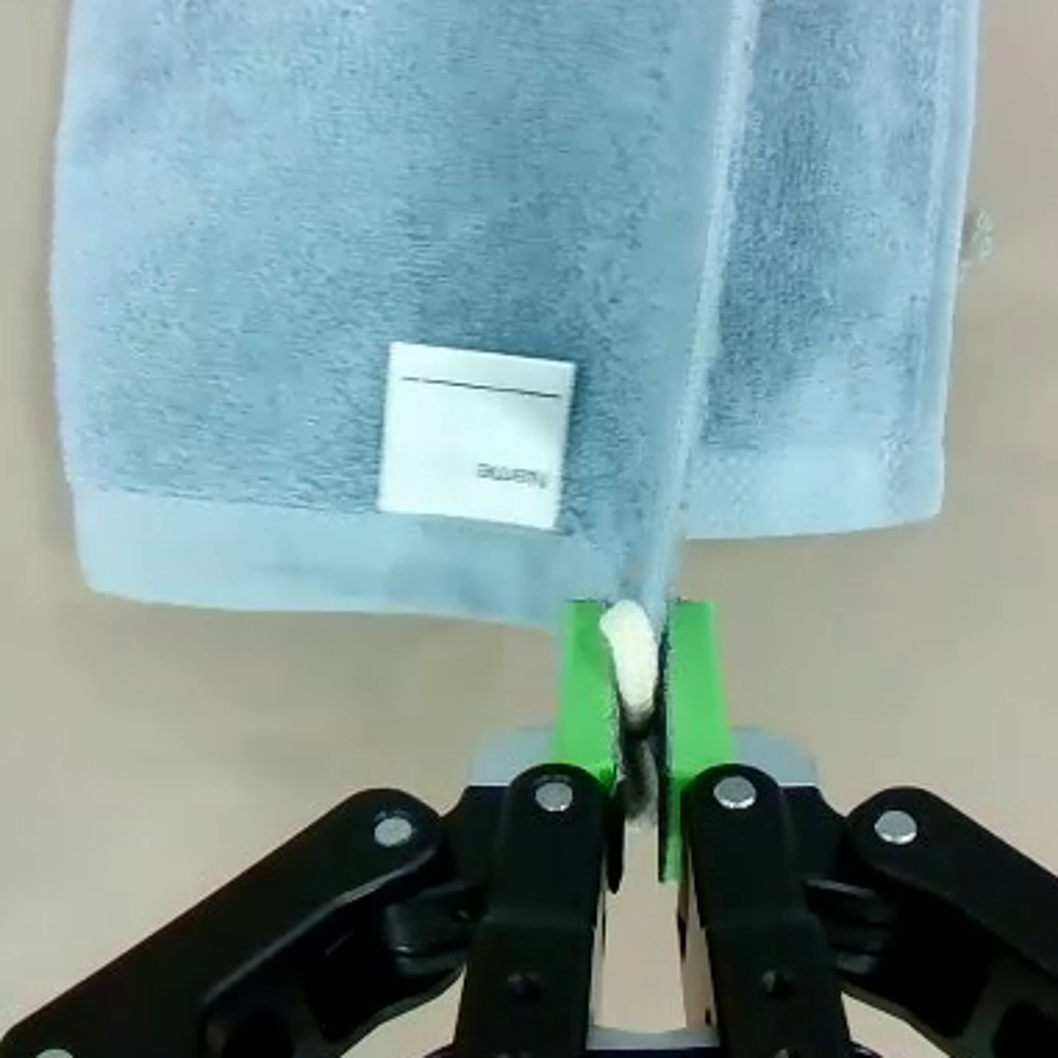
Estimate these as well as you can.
Question: I'd like to know the width of the small white rectangular tag. Roughly is fine.
Answer: Around 0.04 metres across.

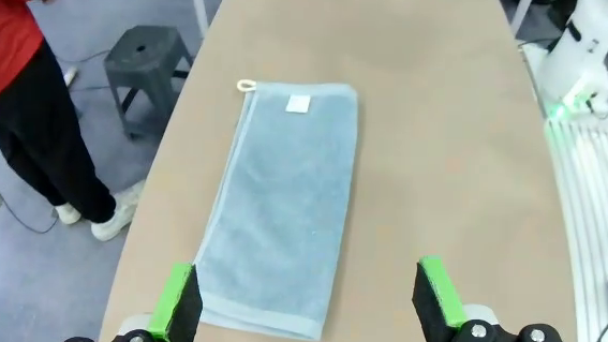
Question: I'd like to know the width of the towel. Roughly is fine.
Answer: Around 0.17 metres across.

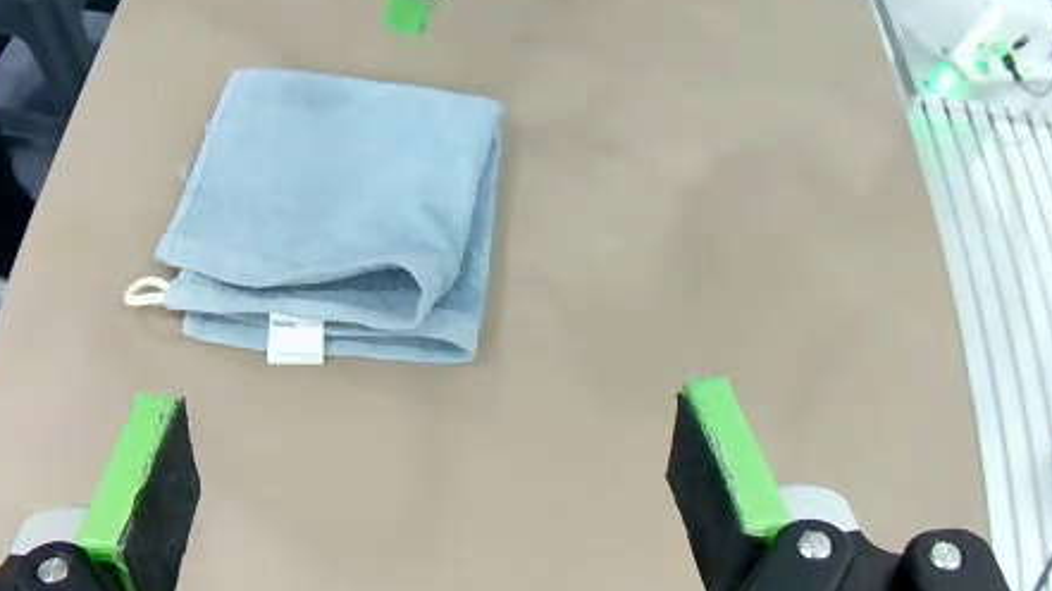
Question: I'd like to know the width of the folded towel. Roughly is fine.
Answer: Around 0.19 metres across.

